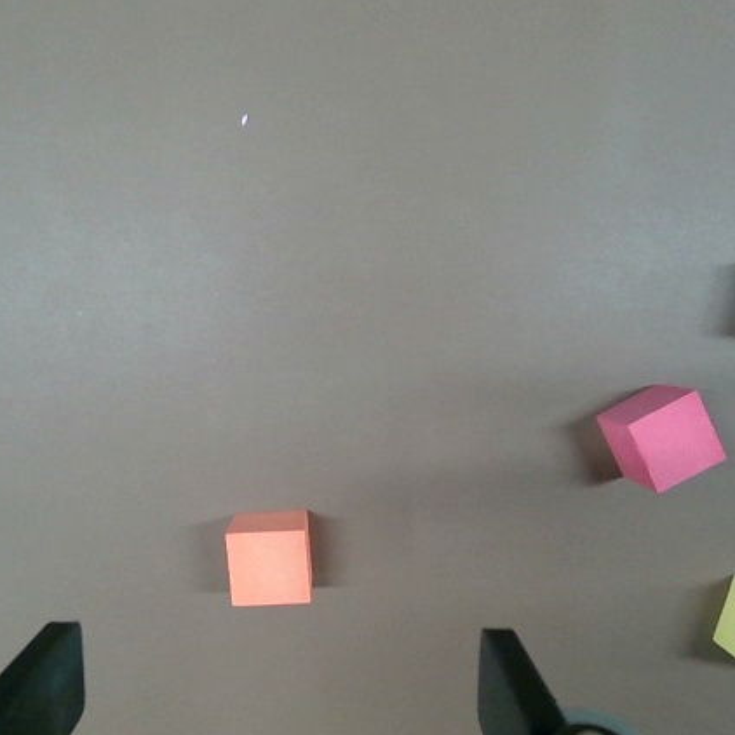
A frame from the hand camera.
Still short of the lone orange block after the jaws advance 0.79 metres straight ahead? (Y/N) N
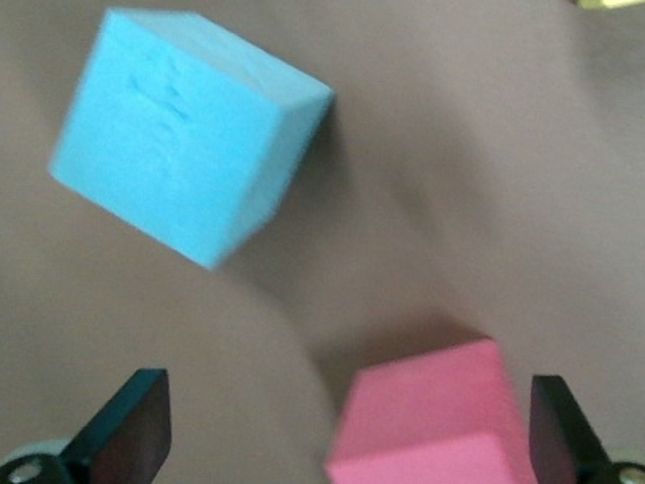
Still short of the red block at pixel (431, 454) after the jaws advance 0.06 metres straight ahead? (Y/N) N
